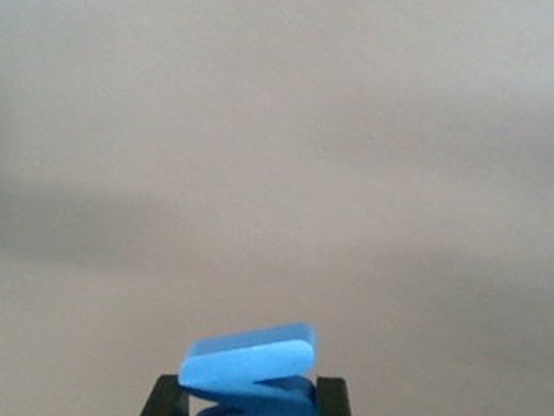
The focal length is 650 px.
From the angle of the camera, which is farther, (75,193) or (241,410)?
(75,193)

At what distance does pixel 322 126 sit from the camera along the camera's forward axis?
11.28 inches

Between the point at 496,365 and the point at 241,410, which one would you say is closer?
the point at 241,410

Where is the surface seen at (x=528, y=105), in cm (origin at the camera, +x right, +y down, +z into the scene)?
(11.2, -4.6, 28.2)

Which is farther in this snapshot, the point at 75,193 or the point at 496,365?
the point at 496,365

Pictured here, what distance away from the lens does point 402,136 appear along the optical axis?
0.942ft

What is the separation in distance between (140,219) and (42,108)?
0.066m

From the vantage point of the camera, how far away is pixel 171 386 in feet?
0.503

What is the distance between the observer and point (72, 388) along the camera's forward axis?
0.326 metres

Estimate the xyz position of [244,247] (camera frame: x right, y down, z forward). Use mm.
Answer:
(-15, 18, 303)

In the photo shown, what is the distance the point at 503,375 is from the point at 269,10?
0.689ft

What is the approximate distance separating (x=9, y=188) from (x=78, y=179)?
0.033 m

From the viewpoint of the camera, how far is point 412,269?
30.5cm

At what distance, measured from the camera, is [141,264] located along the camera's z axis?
307 millimetres

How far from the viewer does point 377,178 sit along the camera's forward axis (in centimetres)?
29.3

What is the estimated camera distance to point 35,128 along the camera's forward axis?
0.289m

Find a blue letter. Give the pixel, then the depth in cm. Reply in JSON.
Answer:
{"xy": [247, 403], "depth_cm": 15.0}

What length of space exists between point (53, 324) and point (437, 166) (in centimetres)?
19.8
